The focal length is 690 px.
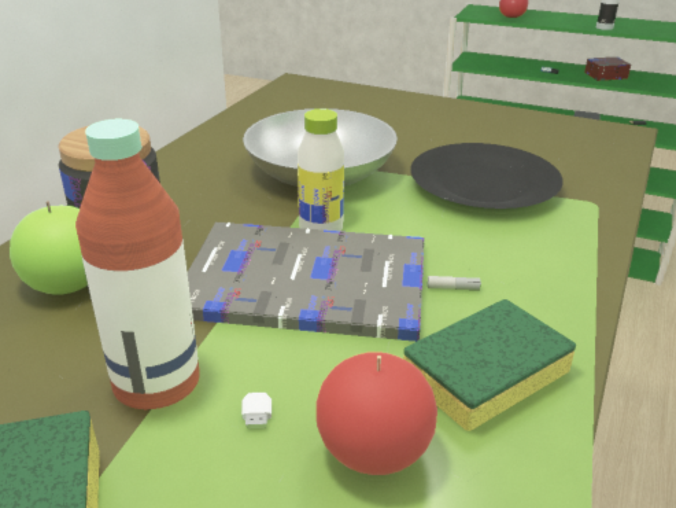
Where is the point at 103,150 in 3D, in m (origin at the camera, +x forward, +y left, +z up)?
(0.385, 0.133, 0.059)

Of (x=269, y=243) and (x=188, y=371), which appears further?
(x=269, y=243)

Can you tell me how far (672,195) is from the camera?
6.824ft

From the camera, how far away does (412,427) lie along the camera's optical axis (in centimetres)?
39.4

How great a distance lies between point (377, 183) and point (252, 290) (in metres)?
0.251

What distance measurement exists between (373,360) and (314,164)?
0.260m

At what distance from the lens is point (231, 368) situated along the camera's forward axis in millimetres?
508

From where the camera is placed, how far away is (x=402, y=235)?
67.3cm

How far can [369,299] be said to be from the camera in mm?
562

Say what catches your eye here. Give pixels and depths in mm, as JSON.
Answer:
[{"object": "battery", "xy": [454, 283], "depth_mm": 591}, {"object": "bowl", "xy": [290, 131], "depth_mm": 825}, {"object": "plate", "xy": [487, 175], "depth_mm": 777}, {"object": "sponge", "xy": [490, 361], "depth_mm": 479}]

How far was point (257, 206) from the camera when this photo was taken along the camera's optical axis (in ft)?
2.368

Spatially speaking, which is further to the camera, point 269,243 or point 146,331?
point 269,243

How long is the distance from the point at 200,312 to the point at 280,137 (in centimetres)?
32.6

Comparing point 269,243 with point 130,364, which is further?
point 269,243

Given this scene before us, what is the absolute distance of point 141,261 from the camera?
1.343ft

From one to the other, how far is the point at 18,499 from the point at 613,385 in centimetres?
173.7

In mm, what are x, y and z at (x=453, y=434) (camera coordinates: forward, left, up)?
(458, -76, -119)

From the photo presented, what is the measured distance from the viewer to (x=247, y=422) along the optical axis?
0.455 metres
